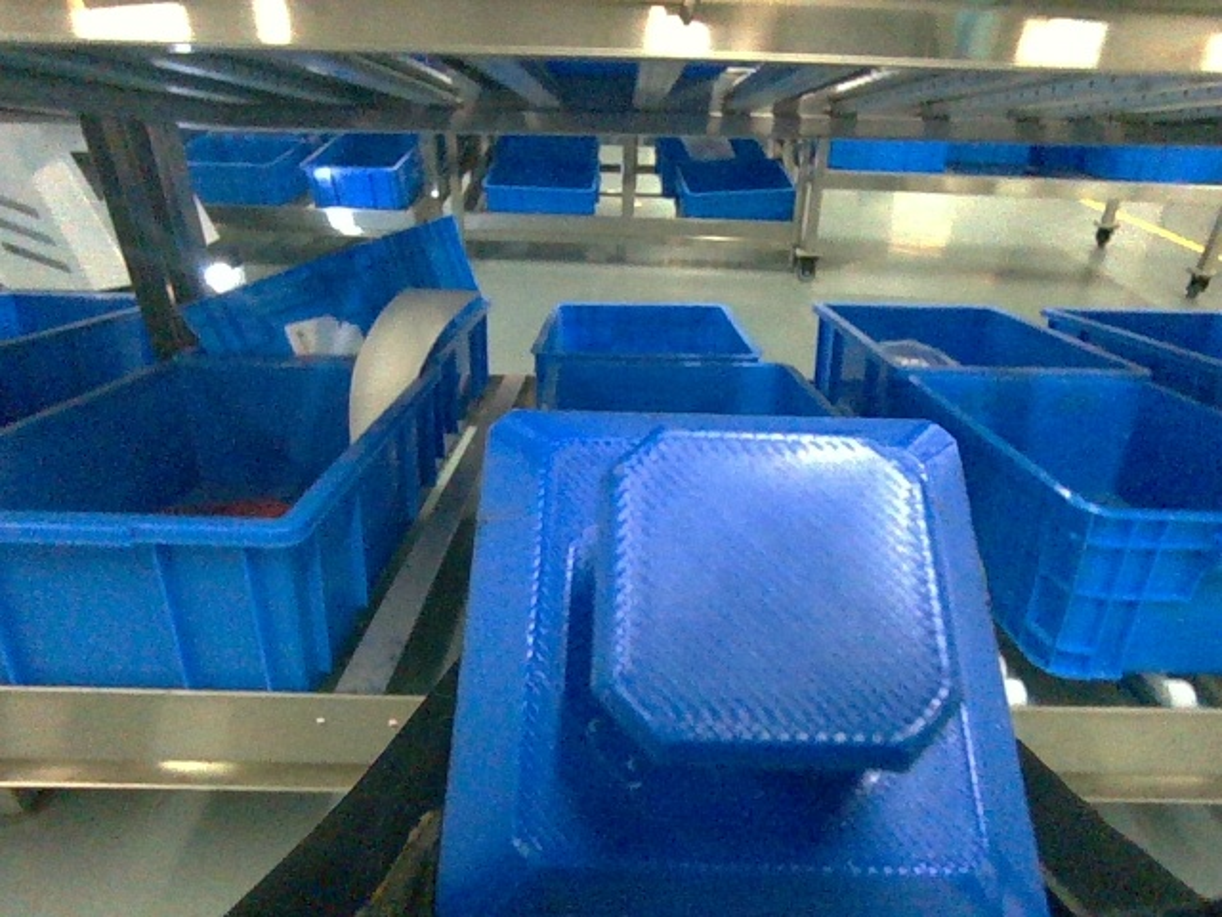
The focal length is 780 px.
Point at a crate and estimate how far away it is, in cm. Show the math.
Position in the image: (860, 367)
Edge pixels: (816, 360), (1121, 360)
Apparent size = 1121 − 816 = 305 px
Real size ≈ 47.5 cm
Depth = focal length × real size ÷ apparent size = 780 × 47.5 ÷ 305 = 121.5 cm
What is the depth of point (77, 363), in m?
1.099
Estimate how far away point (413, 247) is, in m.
1.055
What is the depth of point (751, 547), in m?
0.063
